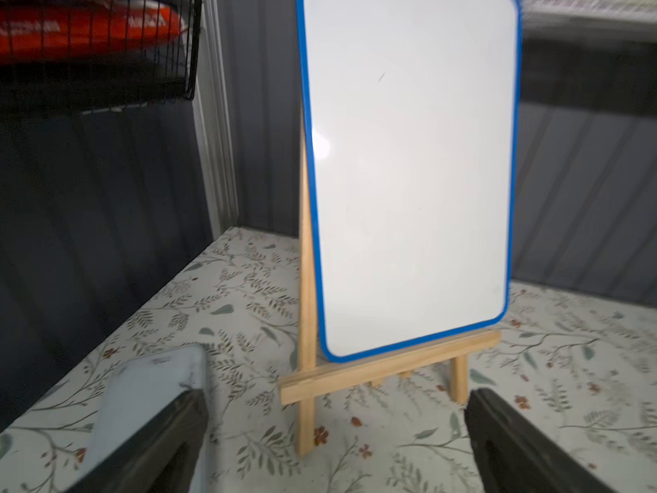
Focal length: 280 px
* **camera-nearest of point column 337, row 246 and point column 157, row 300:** Point column 337, row 246
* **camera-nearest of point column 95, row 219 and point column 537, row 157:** Point column 95, row 219
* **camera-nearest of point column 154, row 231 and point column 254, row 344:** Point column 254, row 344
